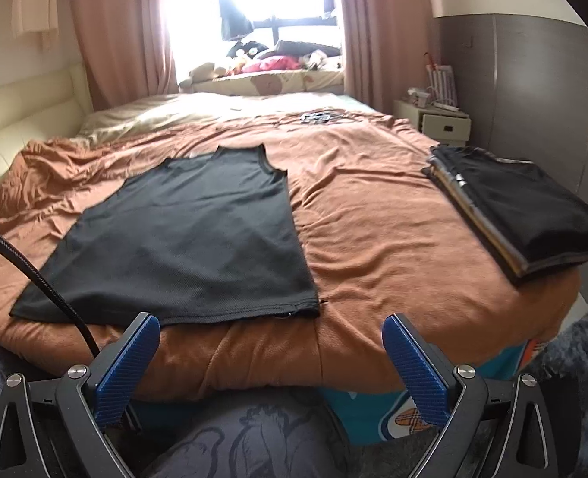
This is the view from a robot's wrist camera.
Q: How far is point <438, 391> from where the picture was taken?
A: 66 mm
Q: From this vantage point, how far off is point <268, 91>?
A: 1654 mm
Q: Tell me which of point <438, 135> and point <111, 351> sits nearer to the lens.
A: Point <111, 351>
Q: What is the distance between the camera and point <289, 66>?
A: 1674 mm
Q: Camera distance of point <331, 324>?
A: 267 mm
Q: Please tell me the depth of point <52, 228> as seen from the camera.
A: 485 mm
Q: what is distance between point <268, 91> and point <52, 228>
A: 1576 mm
